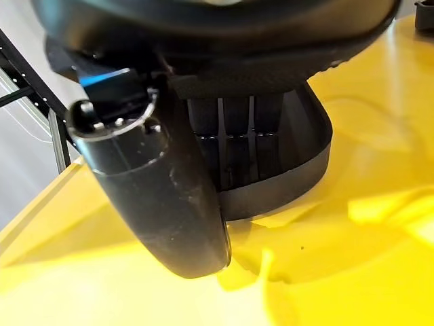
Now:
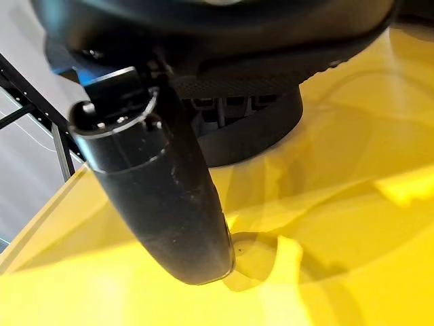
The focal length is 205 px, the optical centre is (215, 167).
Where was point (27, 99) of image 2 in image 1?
[25, 81]
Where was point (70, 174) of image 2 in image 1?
[66, 165]
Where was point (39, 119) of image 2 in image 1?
[36, 104]
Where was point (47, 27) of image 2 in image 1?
on the gripper
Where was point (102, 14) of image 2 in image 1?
on the gripper
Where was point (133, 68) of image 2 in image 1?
on the gripper
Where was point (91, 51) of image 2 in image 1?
on the gripper
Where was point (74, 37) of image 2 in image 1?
on the gripper
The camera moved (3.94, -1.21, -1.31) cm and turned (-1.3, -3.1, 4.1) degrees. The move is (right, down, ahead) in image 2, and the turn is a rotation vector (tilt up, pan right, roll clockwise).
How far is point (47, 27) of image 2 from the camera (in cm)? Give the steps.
Same point in image 1: it moves with the camera, so can't triangulate
Depth ~ 4.6 cm
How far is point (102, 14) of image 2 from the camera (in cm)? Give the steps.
Same point in image 1: it moves with the camera, so can't triangulate
Depth ~ 4.2 cm
